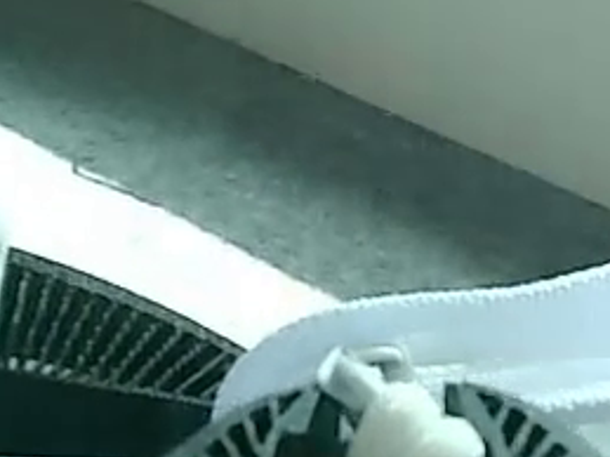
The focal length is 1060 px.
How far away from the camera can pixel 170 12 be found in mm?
690

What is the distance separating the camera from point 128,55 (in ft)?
2.198

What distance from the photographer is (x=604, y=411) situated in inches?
6.38

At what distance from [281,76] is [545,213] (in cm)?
19.9

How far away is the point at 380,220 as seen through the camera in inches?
21.77

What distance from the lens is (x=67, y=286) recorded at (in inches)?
7.03

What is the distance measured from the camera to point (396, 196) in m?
0.571

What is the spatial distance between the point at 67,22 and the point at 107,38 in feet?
0.102

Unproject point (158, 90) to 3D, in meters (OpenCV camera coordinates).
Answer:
(-0.084, -0.081, 0.636)

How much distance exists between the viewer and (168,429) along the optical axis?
0.181m

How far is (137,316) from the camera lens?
0.183 metres

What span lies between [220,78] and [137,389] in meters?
0.491

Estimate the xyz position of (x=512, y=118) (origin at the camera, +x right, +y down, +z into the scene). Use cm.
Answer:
(11.3, -6.0, 57.2)

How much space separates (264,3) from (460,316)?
0.507 meters

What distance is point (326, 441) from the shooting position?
12.2 cm

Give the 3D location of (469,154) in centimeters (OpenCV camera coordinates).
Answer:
(9.4, -4.3, 60.4)
